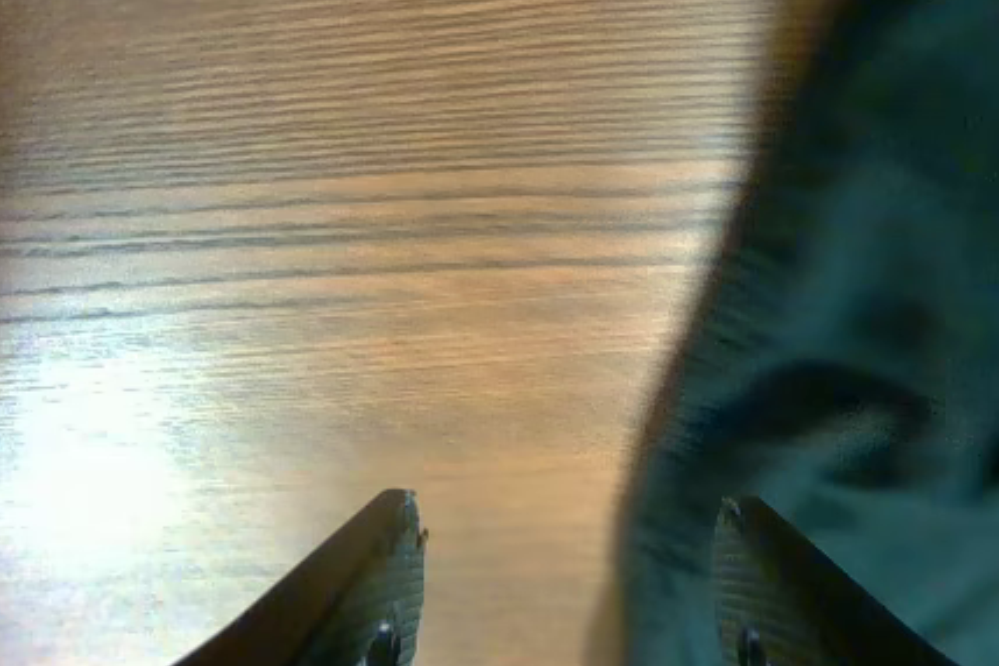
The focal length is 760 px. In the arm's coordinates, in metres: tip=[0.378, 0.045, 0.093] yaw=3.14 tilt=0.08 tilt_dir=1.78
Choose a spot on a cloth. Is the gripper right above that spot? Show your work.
Cloth: at (995, 376)
Where the gripper would land: (561, 187)
Gap right in the picture ≈ 0.109 m
Gap up in the picture ≈ -0.043 m
Picture right, in the arm's axes = (cos(yaw), sin(yaw)) = (cos(3.14), sin(3.14)) = (-1.000, 0.002)
Picture up, in the arm's axes = (-sin(yaw), cos(yaw)) = (-0.002, -1.000)
Move = gap right × picture right + gap up × picture up = 0.109 × (-1.000, 0.002) + (-0.043) × (-0.002, -1.000) = (-0.109, 0.043) m
New position = tip + move = (0.378, 0.045) + (-0.109, 0.043) = (0.269, 0.088) m
Length of the move = √((-0.109)² + 0.043²) = 0.117 m
Lined up (within 0.02 m)? 0.117 ≥ 0.02, so no
